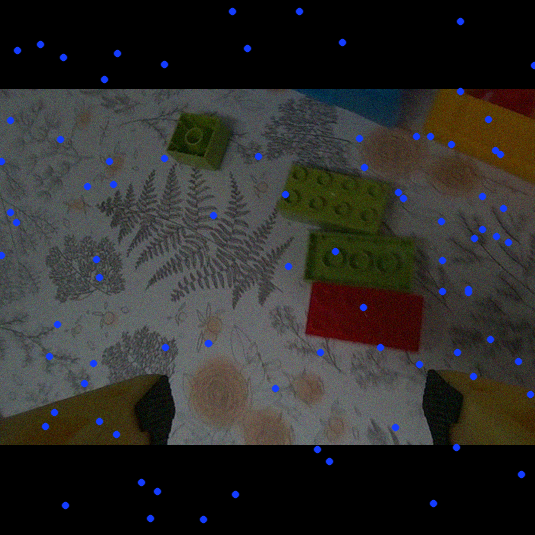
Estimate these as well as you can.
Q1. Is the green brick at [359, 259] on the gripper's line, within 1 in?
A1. no

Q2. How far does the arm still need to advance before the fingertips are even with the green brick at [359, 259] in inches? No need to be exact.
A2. 5 in

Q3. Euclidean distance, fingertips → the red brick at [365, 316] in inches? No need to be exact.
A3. 4 in

